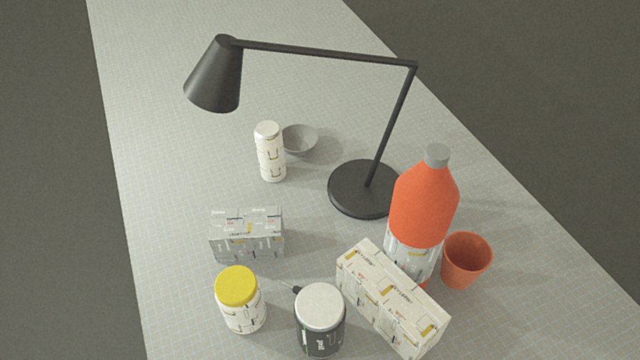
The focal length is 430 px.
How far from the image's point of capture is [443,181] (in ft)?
1.765

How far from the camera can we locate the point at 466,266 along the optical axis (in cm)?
76.2

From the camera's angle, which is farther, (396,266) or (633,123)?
(633,123)

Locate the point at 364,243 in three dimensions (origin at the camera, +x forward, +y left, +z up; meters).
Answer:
(0.690, -0.072, -0.102)

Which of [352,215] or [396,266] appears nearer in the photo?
[396,266]

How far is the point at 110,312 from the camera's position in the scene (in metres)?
1.484

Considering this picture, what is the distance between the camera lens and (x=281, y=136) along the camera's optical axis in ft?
2.684

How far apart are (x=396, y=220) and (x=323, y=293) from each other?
0.479ft

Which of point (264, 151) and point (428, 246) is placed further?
point (264, 151)

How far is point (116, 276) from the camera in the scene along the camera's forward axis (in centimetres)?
157.2

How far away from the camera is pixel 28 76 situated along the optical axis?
7.789ft

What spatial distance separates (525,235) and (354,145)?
1.294ft

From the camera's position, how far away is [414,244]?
0.608 m

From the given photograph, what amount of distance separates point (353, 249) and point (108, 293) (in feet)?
3.969

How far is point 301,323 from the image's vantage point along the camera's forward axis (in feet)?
1.942

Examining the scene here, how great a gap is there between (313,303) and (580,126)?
6.505 feet

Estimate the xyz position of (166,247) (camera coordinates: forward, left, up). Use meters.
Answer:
(0.800, 0.287, -0.127)

